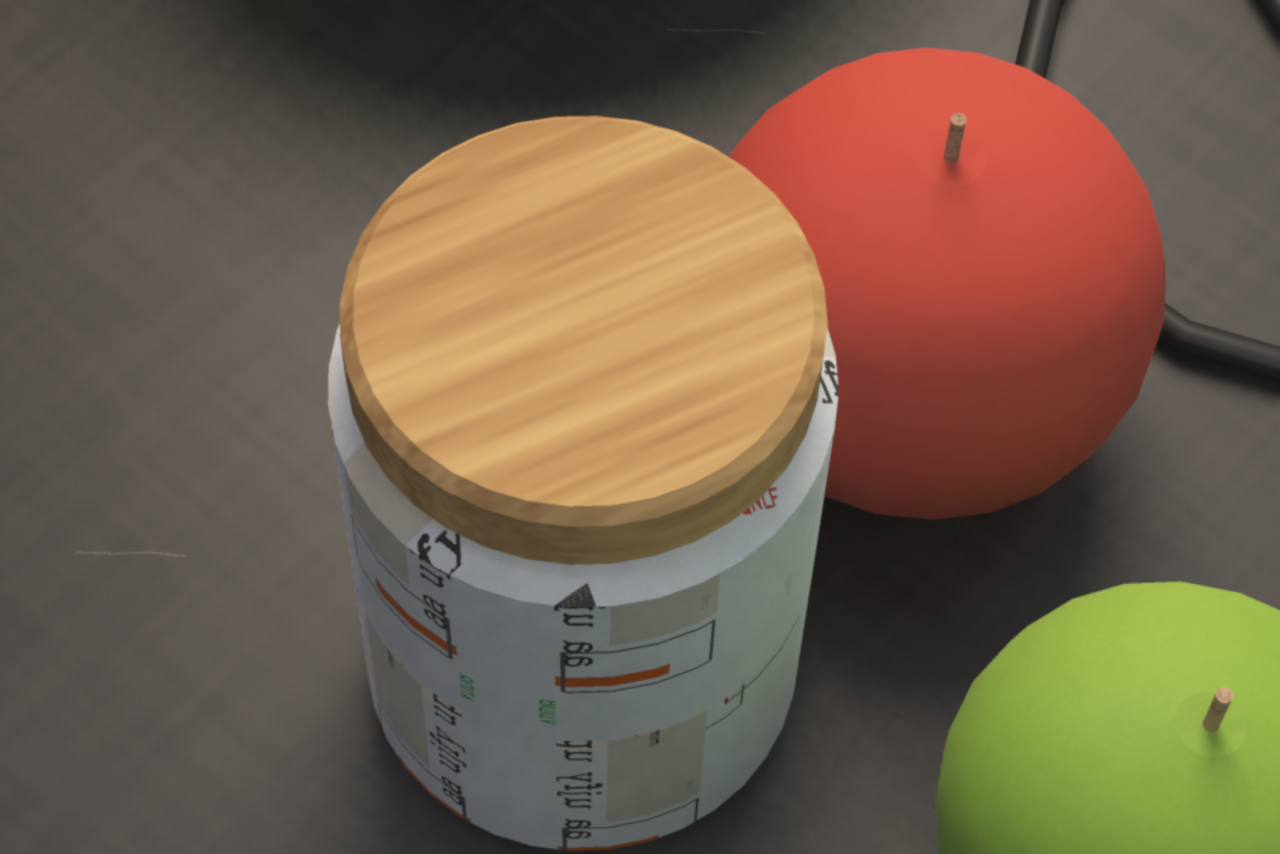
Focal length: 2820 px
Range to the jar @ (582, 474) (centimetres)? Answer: 38.0
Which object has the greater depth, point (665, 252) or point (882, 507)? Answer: point (882, 507)
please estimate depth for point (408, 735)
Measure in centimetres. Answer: 46.1
